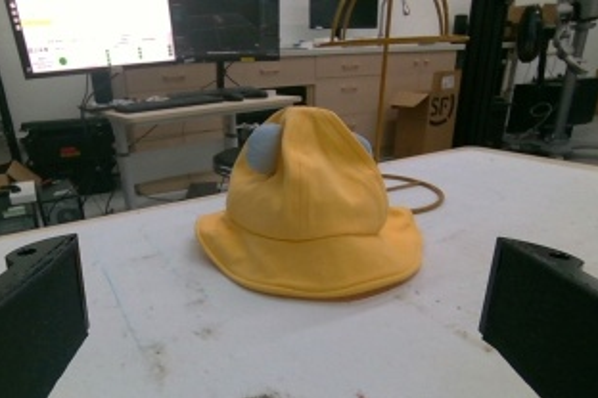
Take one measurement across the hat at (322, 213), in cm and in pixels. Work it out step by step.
Actual span ≈ 14.6 cm
Edge pixels: (248, 288), (374, 162)
Apparent span = √((374 − 248)² + (288 − 162)²) = 178 px
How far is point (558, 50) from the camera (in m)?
2.920
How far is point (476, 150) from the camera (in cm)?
73.1
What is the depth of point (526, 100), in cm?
343.8
